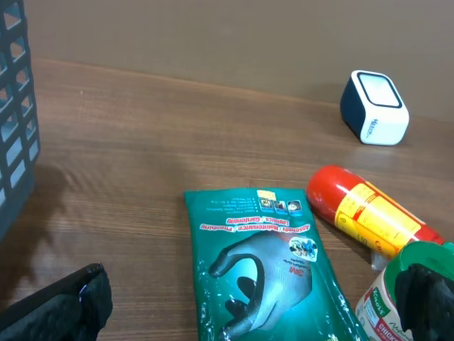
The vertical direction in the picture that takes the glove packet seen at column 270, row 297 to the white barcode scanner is up.
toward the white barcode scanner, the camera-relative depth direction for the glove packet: farther
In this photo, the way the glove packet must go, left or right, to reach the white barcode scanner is right.
